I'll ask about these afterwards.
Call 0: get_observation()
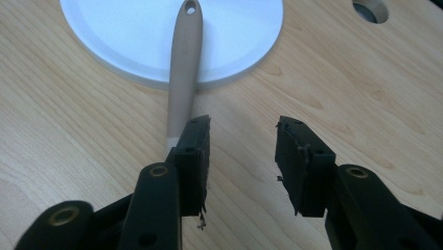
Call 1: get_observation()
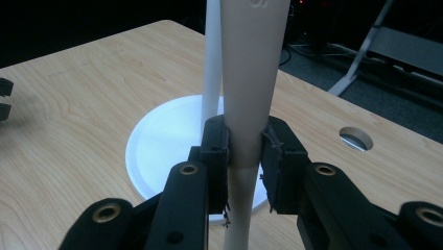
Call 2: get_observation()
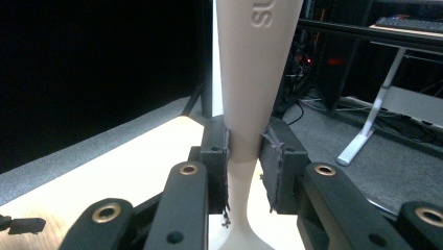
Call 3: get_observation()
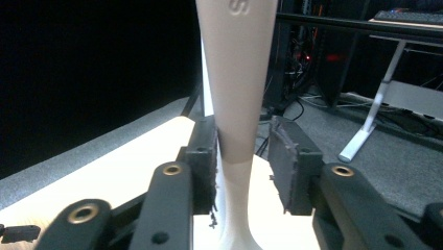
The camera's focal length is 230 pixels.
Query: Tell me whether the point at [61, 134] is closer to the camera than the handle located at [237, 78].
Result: no
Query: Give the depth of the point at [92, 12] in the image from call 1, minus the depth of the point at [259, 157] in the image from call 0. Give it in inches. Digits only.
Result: 41.0
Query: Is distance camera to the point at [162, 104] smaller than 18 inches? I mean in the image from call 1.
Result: yes
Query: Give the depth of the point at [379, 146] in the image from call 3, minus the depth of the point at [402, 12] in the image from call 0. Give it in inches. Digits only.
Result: 44.4
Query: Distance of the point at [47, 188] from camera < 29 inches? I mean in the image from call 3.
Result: yes
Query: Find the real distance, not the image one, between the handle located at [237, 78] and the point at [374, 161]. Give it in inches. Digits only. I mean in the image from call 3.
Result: 60.0
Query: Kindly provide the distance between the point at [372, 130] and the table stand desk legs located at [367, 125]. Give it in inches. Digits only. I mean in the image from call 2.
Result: 5.4
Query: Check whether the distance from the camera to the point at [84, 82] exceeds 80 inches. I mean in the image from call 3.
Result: no
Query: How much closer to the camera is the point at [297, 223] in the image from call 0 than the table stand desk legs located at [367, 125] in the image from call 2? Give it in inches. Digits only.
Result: 50.2
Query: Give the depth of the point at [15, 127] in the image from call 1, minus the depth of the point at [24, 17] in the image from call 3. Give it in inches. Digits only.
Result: -25.5
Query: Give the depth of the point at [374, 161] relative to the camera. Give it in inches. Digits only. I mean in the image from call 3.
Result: 51.1
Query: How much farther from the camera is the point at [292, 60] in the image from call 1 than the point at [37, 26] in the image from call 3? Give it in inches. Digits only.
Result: 27.9
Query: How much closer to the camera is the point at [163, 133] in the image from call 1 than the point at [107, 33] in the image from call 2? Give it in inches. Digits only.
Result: 35.3
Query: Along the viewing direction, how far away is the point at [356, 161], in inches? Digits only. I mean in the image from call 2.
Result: 53.1
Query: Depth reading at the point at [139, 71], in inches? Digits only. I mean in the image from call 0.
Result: 7.1
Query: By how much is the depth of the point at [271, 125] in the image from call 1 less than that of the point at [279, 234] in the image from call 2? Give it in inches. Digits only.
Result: 11.6
